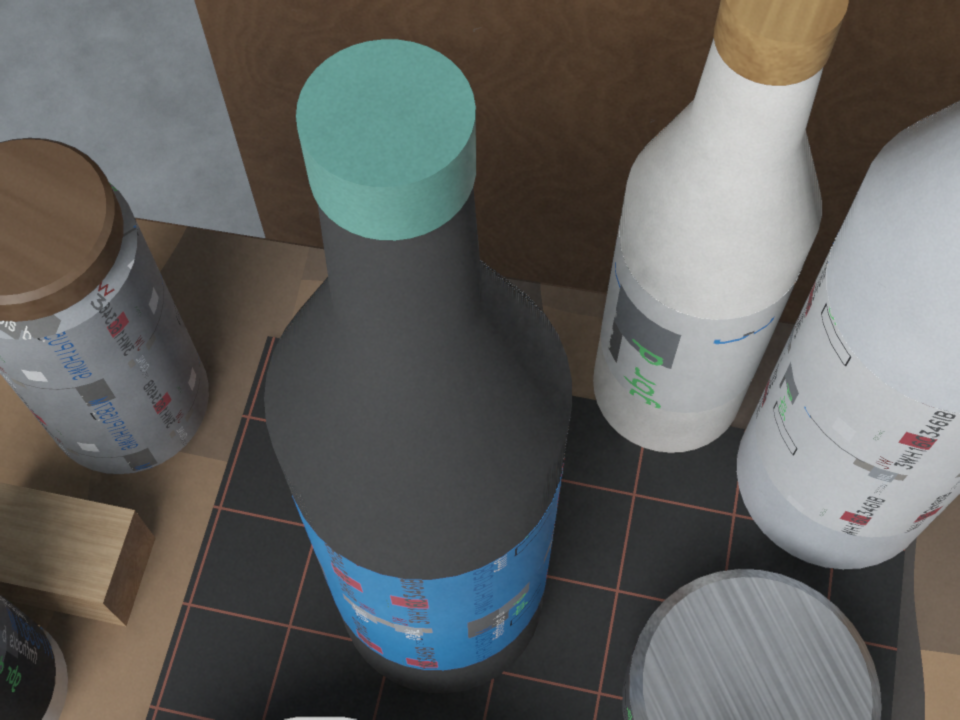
Between the spot at 16,255 and the spot at 430,692, the one more in the foreground is the spot at 16,255.
The camera's distance to the bottle located at 715,229 comes out to 15 inches.
Straight-line distance, the bottle located at 715,229 to the spot at 66,321: 8 inches.
